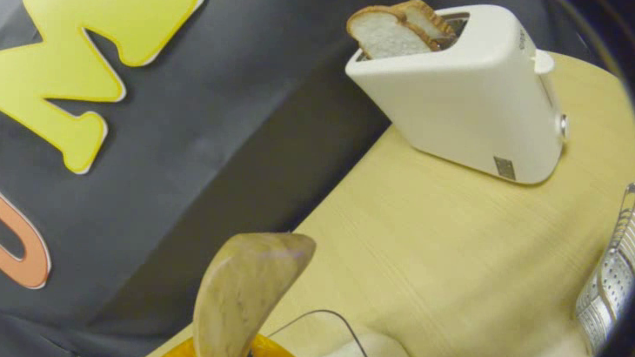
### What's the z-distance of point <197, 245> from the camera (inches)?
17.9 inches

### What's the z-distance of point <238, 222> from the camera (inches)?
18.1 inches

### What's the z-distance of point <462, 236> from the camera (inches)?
10.7 inches

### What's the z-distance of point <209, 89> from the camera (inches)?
13.3 inches

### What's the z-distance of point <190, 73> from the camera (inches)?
12.6 inches

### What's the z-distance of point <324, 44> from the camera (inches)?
13.8 inches

